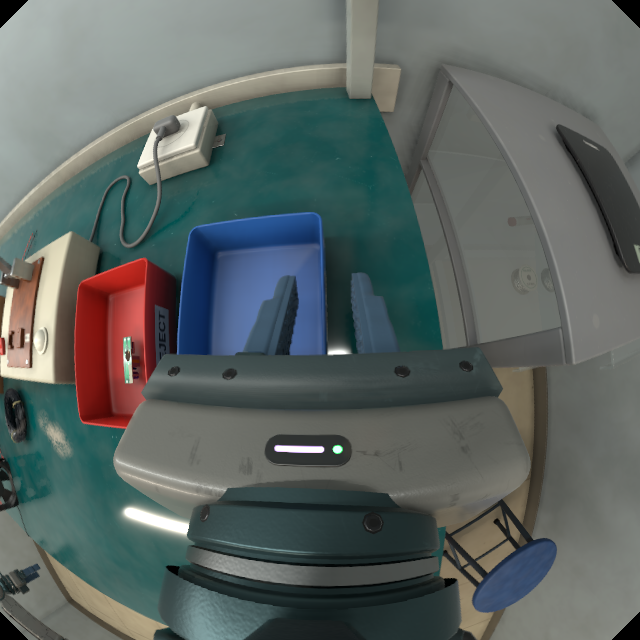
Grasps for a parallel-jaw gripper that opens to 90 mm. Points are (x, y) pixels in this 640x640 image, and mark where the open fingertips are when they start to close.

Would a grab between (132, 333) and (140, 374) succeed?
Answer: No

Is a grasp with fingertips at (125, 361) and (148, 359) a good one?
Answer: Yes

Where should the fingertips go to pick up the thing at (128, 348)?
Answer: [[121, 362], [151, 346]]

